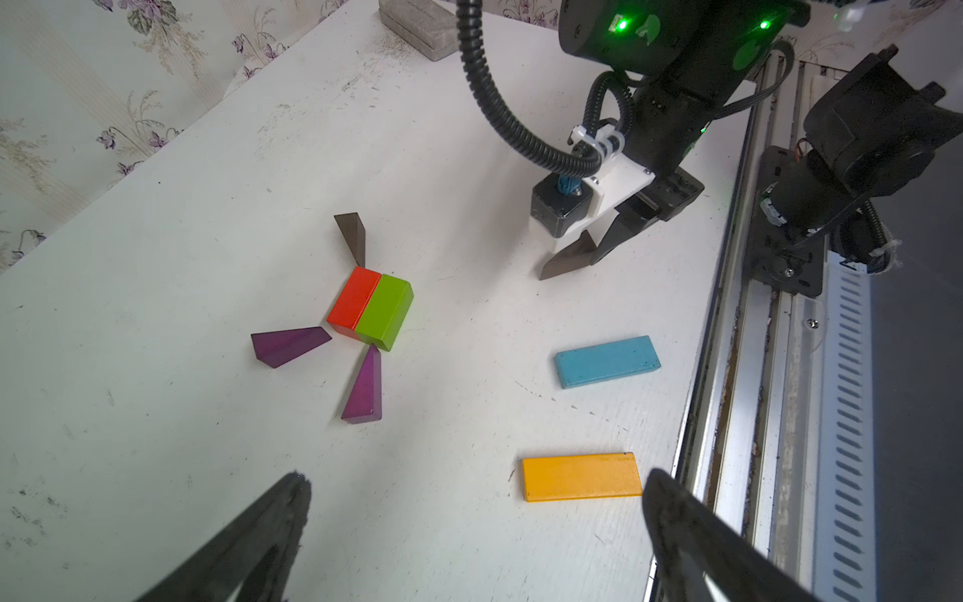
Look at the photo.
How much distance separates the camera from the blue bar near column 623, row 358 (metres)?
0.308
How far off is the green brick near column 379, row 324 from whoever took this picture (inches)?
12.2
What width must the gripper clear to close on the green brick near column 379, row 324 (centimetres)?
3.5
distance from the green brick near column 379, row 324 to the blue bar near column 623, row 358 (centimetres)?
22.5
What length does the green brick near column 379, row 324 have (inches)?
2.5
